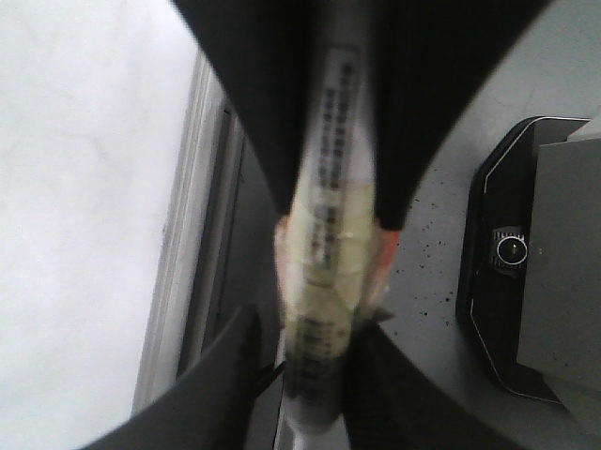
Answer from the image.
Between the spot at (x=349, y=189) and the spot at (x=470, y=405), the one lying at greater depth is the spot at (x=470, y=405).
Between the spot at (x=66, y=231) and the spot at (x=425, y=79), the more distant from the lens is the spot at (x=66, y=231).
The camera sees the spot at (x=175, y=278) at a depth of 247 mm.
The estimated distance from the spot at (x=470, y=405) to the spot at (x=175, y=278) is 890 mm.
